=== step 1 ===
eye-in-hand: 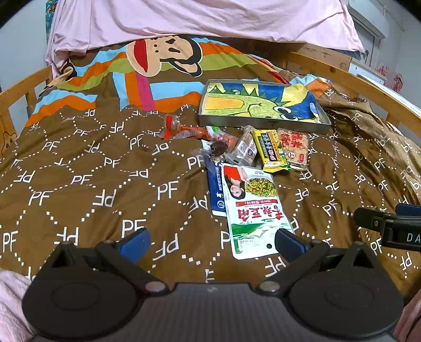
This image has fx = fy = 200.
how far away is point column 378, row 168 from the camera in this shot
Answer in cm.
About 32.5 centimetres
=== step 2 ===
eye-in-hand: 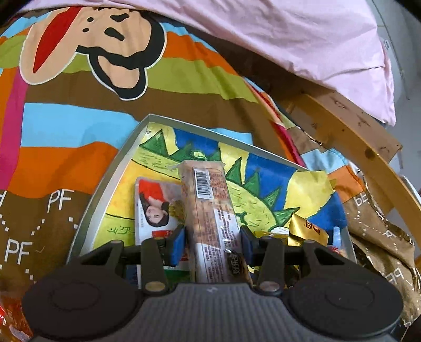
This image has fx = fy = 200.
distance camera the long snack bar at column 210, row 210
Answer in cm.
About 14.3 centimetres
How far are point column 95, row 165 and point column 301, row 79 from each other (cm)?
About 63.4 centimetres
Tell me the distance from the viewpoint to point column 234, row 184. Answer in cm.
About 28.5 centimetres
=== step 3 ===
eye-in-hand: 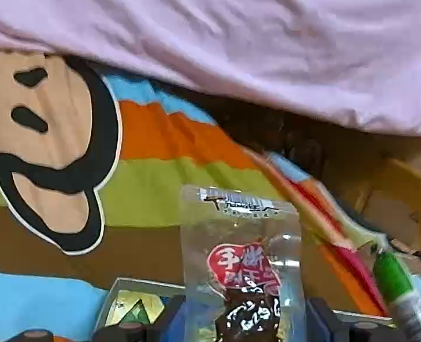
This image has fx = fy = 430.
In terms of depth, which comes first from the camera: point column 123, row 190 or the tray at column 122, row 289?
The tray at column 122, row 289
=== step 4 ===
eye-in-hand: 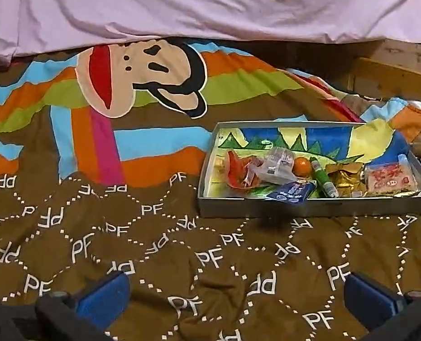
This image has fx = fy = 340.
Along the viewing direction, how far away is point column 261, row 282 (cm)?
About 30.9 centimetres
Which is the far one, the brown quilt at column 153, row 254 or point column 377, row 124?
Point column 377, row 124
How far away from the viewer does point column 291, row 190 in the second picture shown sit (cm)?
About 32.2 centimetres
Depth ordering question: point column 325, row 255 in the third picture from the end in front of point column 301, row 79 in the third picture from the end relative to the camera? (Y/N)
Y
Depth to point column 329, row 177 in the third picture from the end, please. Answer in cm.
About 34.0 centimetres
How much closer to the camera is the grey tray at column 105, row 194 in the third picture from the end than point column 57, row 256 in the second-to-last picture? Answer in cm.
19.4 centimetres
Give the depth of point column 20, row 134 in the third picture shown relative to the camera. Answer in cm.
About 42.4 centimetres
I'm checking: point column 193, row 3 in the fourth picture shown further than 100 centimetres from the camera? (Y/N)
N
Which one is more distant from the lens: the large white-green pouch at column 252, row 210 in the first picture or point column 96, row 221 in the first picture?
The large white-green pouch at column 252, row 210 in the first picture
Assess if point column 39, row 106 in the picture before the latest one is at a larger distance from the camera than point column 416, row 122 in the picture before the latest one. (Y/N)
N
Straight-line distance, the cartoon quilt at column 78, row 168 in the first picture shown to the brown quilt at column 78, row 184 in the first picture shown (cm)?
About 4.4 centimetres
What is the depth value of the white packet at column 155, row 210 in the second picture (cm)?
About 19.6 centimetres
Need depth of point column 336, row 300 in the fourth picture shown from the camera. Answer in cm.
About 30.6 centimetres
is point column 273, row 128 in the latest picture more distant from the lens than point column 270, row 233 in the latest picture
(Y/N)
Y
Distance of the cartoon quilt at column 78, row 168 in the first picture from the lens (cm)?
About 26.2 centimetres
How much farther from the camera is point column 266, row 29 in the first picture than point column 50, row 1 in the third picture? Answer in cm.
12.9 centimetres
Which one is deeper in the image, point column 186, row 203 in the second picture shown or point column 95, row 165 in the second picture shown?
Point column 95, row 165 in the second picture shown
